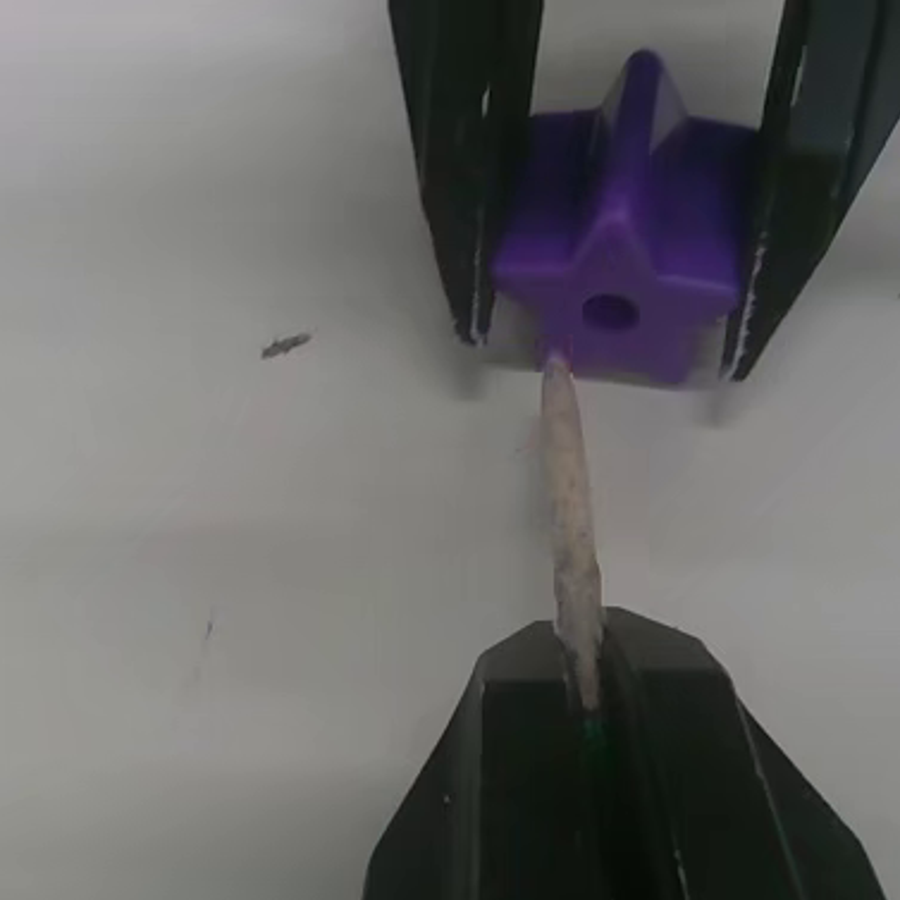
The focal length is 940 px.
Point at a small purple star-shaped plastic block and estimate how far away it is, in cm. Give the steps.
Pixel: (621, 242)
Opposite edges: (592, 369), (669, 79)
Apparent span = sqrt((669 - 592)^2 + (369 - 79)^2) = 300 px
Real span: about 3.7 cm
Depth = focal length * real span / apparent span = 940 * 3.7 / 300 = 11.6 cm
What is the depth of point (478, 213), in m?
0.11
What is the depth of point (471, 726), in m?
0.07
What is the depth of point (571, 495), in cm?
11.8
